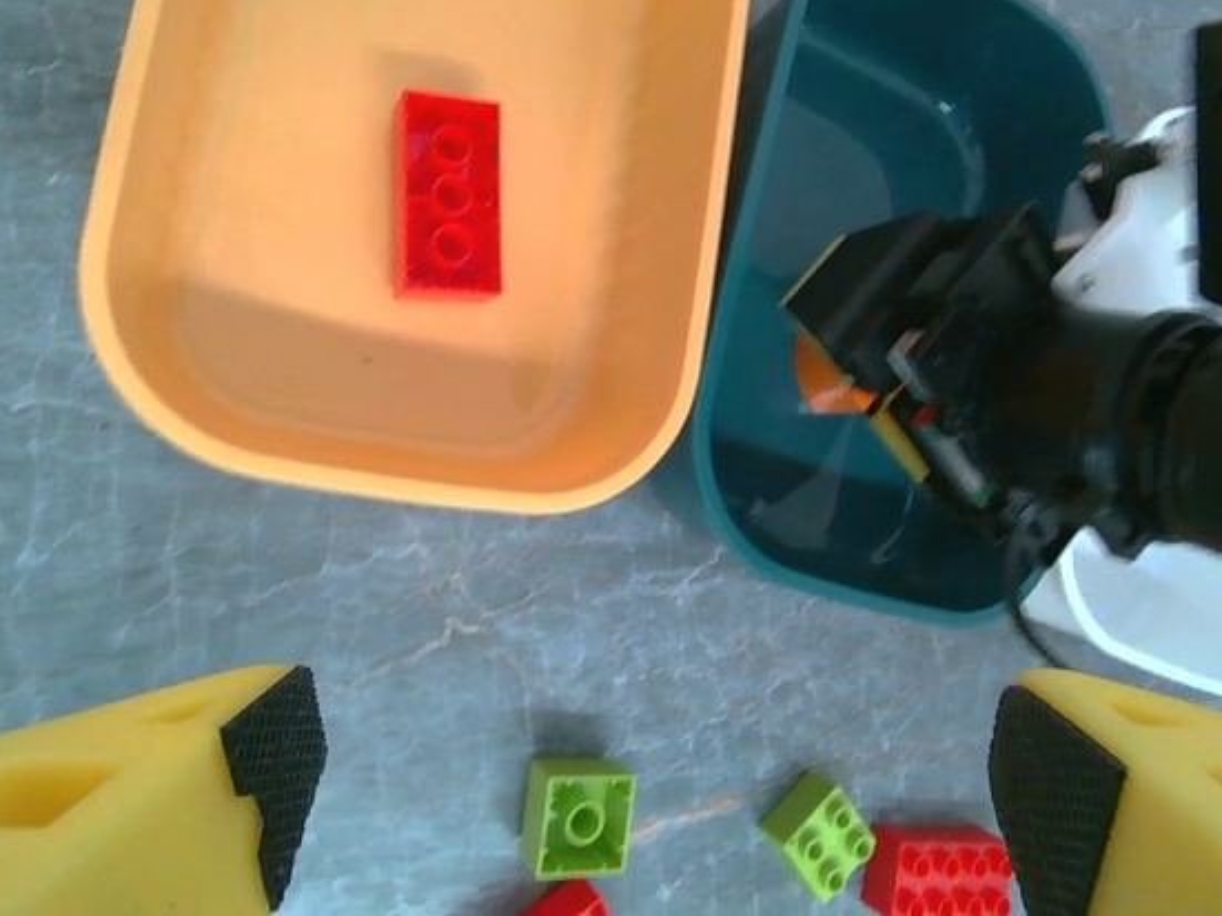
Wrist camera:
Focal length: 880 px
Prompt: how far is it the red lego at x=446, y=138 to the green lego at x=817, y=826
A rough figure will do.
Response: about 11 inches

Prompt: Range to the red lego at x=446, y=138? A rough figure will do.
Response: about 11 inches

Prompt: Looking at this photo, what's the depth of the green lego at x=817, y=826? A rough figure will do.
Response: about 13 inches

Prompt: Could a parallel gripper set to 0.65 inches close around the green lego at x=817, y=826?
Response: no

